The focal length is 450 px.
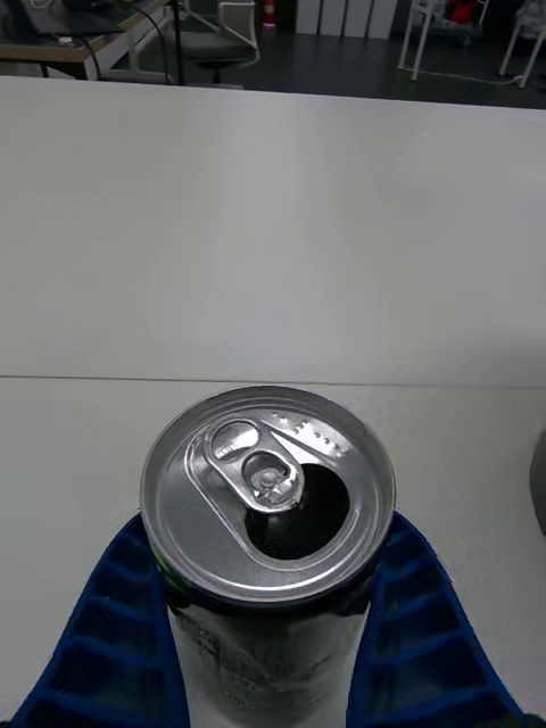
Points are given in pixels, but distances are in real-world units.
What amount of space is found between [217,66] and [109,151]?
2.354 metres

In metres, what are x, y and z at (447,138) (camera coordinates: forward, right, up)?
(0.570, 0.227, 0.294)

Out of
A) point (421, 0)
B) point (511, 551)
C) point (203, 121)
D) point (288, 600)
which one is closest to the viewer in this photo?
point (288, 600)

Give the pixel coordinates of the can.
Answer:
[267, 501]

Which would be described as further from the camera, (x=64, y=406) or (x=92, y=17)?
(x=92, y=17)

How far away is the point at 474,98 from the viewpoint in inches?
133.19

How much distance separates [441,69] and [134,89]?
13.510 ft

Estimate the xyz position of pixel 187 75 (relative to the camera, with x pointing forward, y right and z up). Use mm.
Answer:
(2819, -536, 1851)

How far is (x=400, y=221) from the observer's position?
0.408 meters

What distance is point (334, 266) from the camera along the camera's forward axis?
1.143ft

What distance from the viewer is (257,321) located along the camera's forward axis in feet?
0.973

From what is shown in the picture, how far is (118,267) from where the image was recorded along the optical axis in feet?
1.089

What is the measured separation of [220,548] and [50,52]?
1403 millimetres

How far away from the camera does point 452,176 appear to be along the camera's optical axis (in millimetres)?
484

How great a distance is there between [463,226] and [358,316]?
0.587 ft

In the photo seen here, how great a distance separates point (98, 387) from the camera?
249 millimetres

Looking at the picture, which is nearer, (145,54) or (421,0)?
(145,54)

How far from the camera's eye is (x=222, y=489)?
0.347 ft
